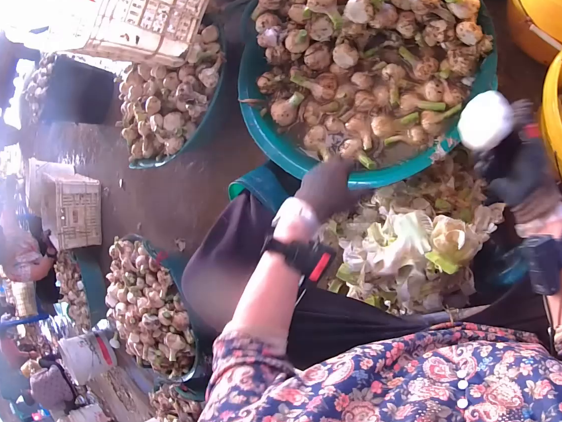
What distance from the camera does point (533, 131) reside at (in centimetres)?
25.3

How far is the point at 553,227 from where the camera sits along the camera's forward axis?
24.6 centimetres

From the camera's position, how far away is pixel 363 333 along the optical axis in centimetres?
49.3

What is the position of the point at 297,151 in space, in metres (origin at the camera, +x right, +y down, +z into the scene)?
(0.035, -0.127, 0.664)

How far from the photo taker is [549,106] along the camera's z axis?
300 mm

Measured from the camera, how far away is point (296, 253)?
39.0 centimetres

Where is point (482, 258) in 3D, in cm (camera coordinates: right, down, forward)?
(38.2, 10.1, 50.7)

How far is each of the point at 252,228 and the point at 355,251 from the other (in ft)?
0.661

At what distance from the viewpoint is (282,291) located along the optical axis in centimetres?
37.4

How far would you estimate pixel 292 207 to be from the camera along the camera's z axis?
1.323 feet

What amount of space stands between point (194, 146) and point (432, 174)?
782 millimetres

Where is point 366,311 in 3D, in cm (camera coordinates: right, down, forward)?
(13.8, 17.3, 50.0)

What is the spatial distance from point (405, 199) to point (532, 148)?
306 millimetres

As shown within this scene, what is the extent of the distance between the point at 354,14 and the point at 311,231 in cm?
38.9

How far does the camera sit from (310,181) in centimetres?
42.7

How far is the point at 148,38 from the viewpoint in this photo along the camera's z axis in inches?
21.86

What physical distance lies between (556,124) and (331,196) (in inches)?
13.43
